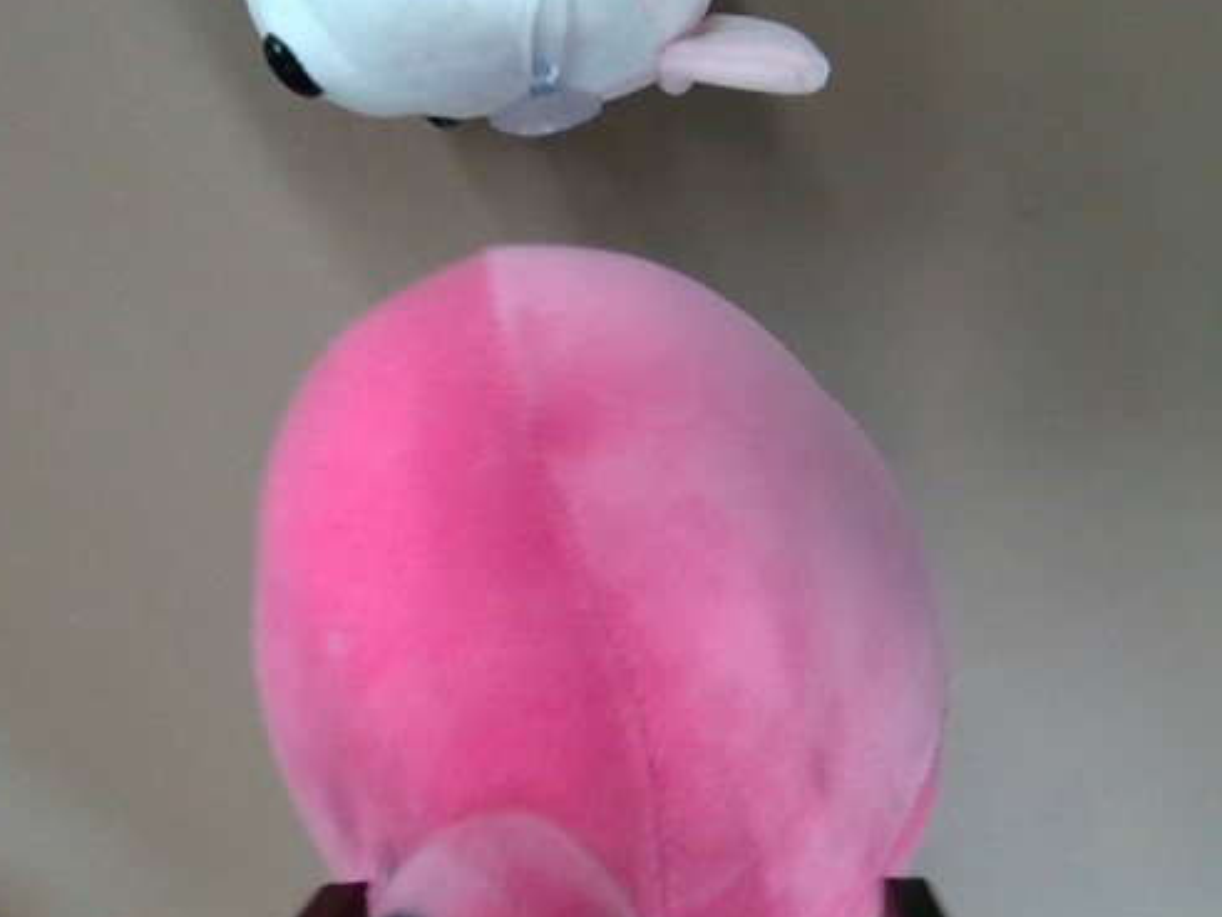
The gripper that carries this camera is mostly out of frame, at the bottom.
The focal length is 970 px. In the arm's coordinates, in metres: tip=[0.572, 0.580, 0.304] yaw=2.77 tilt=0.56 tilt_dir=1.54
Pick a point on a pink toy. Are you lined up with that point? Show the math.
Pink toy: at (599, 649)
Spot straight below the gripper: (628, 903)
Error right in the image: about 0.002 m
Error up in the image: about 0.028 m
Image right, in the arm's axes = (cos(yaw), sin(yaw)) = (cos(2.77), sin(2.77)) = (-0.932, 0.363)
Image up, in the arm's axes = (-sin(yaw), cos(yaw)) = (-0.363, -0.932)
Move = error right * image right + error up * image up = 0.002 * (-0.932, 0.363) + 0.028 * (-0.363, -0.932) = (-0.012, -0.025) m
Target = tip + move = (0.572, 0.580) + (-0.012, -0.025) = (0.560, 0.555) m
Length of the move = sqrt((-0.012)^2 + (-0.025)^2) = 0.028 m
Lined up (within 0.02 m)? 0.028 >= 0.02, so no
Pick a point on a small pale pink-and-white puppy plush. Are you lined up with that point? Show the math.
Small pale pink-and-white puppy plush: at (522, 41)
Spot straight below the gripper: (628, 903)
Error right in the image: about 0.006 m (as if seen from straight overhead; perspective puts the point's pixel left of the landing spot)
Error up in the image: about 0.112 m
Image right, in the arm's axes = (cos(yaw), sin(yaw)) = (cos(2.77), sin(2.77)) = (-0.932, 0.363)
Image up, in the arm's axes = (-sin(yaw), cos(yaw)) = (-0.363, -0.932)
Move = error right * image right + error up * image up = 0.006 * (-0.932, 0.363) + 0.112 * (-0.363, -0.932) = (-0.046, -0.102) m
Target = tip + move = (0.572, 0.580) + (-0.046, -0.102) = (0.526, 0.478) m
Length of the move = sqrt((-0.046)^2 + (-0.102)^2) = 0.112 m
Lined up (within 0.02 m)? 0.112 >= 0.02, so no
